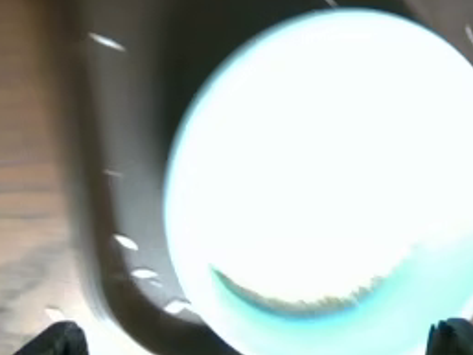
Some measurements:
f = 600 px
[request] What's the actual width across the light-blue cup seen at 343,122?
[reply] 12.0 centimeters
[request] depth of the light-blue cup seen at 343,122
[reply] 21.9 centimeters
